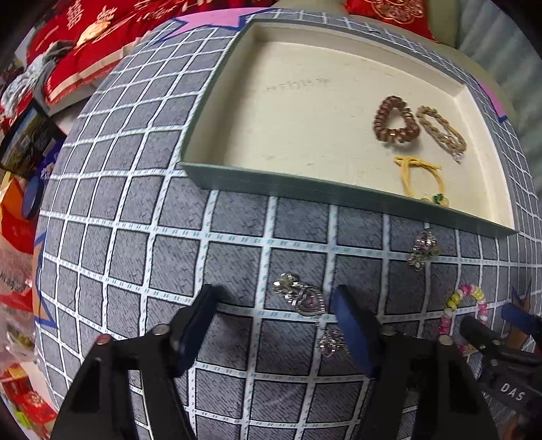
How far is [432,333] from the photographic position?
98mm

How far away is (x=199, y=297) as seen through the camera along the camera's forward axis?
0.090 meters

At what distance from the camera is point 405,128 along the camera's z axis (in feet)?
0.393

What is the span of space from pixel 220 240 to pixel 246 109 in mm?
95

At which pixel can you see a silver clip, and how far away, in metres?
[422, 249], 0.112 metres

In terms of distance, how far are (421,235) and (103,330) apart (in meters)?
0.232

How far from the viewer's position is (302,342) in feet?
0.333

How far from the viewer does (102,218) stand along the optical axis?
12.3cm

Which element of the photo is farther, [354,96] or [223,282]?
[354,96]

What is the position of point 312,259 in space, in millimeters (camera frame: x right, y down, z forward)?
(23, 22, 113)

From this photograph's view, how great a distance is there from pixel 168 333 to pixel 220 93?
150mm

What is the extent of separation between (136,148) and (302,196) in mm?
134

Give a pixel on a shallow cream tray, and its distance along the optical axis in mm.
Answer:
(258,177), 99 mm

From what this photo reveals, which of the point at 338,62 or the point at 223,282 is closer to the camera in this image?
the point at 223,282

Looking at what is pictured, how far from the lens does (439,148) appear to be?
133mm

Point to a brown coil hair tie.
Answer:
[396,120]

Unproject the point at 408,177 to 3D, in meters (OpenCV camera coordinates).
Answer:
(0.095, -0.031, 0.123)

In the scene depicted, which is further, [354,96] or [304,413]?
[354,96]

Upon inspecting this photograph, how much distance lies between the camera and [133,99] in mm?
156

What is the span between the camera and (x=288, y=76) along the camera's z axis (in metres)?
0.150

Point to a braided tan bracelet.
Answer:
[442, 130]

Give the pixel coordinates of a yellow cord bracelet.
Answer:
(422, 180)

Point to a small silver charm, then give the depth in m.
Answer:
(332, 341), 0.101 m
